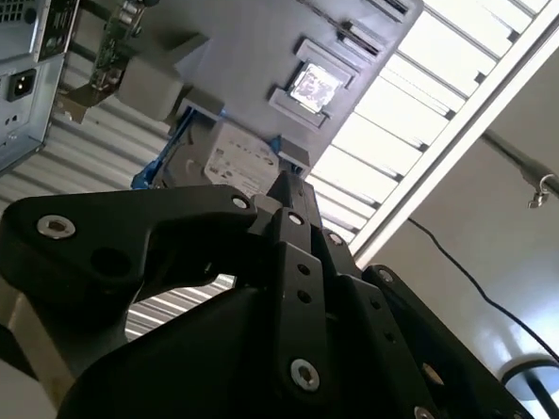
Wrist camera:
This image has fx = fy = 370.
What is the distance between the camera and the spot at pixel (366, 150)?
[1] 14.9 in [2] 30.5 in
1
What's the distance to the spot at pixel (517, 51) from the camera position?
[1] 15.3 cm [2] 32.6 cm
2
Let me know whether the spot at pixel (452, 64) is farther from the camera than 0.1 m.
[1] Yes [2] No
1
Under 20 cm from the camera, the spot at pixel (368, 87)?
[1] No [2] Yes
1
